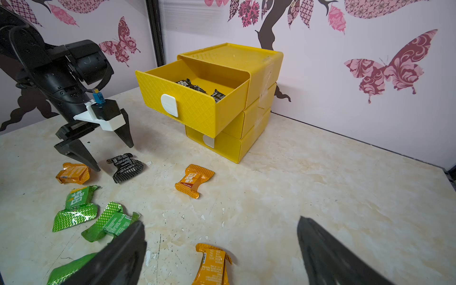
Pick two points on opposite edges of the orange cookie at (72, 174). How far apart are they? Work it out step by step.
True size ≈ 4.7 cm
Endpoints: (72, 183), (73, 163)
Size in pixels = sqrt((73 - 72)^2 + (183 - 163)^2) = 20 px
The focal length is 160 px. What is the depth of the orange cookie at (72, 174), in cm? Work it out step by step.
Depth = focal length * true size / size in pixels = 160 * 4.7 / 20 = 37.6 cm
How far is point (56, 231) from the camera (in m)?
0.285
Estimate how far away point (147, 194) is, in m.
0.349
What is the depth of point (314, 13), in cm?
49.6
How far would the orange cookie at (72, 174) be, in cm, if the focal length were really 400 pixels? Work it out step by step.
Depth = focal length * true size / size in pixels = 400 * 4.7 / 20 = 94.0 cm
